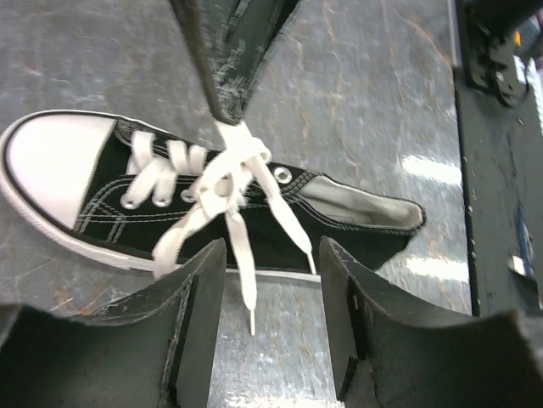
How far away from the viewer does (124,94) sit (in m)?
0.250

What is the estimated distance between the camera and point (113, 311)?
0.234 ft

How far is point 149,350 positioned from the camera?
0.060 metres

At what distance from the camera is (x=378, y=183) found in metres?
0.295

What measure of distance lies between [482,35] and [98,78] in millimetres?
411

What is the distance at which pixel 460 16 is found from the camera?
1.295 feet

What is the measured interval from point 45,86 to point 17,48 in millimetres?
35

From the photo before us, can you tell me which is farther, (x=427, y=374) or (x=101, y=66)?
(x=101, y=66)

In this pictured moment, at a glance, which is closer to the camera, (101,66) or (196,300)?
(196,300)

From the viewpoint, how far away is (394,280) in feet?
0.889

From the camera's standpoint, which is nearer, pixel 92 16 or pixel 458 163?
pixel 92 16

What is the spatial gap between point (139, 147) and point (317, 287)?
157 mm

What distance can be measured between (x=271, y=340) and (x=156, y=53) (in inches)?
9.41

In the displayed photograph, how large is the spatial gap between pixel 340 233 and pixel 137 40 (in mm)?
222

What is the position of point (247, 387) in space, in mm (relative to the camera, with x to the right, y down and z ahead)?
(-19, 119, 217)

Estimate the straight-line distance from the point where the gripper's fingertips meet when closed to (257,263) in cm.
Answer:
6.7

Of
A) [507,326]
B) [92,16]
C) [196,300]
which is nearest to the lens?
[507,326]

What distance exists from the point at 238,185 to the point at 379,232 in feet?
0.315

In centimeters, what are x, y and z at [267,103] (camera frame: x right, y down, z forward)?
(-0.8, -8.8, 28.5)

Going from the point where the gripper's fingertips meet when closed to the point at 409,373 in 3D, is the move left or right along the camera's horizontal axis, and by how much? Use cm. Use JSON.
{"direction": "right", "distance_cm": 2.4}

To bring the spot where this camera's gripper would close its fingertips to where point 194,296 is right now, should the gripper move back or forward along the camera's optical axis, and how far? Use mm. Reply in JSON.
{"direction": "back", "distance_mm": 58}

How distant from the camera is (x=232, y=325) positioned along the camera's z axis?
22.5 centimetres

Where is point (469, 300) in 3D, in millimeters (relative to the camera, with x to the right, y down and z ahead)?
(168, 83, 287)

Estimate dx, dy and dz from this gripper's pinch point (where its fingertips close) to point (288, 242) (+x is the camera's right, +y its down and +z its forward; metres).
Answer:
(0.010, 0.006, 0.068)

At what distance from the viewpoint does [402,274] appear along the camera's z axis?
275 millimetres

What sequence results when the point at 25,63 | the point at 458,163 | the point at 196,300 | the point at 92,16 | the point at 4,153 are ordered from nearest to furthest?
the point at 196,300, the point at 4,153, the point at 25,63, the point at 92,16, the point at 458,163

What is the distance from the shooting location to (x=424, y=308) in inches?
3.09
